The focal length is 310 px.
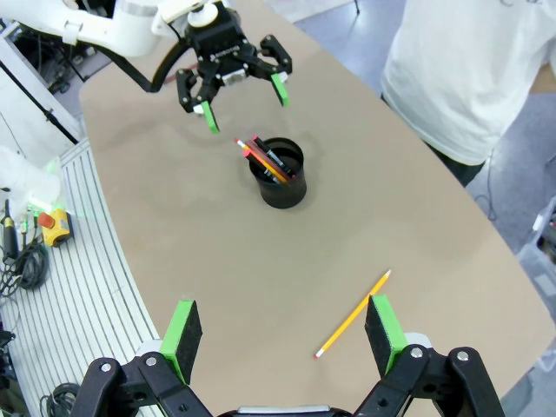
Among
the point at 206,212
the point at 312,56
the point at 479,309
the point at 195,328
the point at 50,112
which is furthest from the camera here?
the point at 50,112

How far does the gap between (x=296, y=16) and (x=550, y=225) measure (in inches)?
90.03

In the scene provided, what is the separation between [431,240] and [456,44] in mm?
366

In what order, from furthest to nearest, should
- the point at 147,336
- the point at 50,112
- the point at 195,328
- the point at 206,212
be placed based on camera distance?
the point at 50,112 → the point at 147,336 → the point at 206,212 → the point at 195,328

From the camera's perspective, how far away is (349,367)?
44.0 cm

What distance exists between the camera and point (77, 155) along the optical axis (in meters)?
0.85

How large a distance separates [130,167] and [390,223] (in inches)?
21.02

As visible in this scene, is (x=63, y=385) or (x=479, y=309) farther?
(x=63, y=385)

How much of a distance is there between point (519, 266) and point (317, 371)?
1.326 feet

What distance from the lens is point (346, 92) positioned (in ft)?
2.05

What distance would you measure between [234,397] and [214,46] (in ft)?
1.73

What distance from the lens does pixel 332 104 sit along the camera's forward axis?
2.021 ft

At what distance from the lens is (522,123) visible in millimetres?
1587

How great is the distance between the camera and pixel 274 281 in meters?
0.51

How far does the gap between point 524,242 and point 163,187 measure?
68.06 inches

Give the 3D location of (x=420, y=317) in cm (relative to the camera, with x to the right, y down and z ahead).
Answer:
(22.8, 16.4, 45.2)

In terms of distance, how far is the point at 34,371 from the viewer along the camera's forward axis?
2.001 ft

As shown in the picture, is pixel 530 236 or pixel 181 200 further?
pixel 530 236

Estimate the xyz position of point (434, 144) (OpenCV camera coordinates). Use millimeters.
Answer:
(375, -168, 676)

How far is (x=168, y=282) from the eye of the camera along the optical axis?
526 mm

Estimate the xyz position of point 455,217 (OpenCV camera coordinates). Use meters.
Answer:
(0.316, 0.005, 0.499)

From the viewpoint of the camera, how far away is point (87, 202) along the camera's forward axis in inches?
30.54

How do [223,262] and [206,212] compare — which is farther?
[206,212]
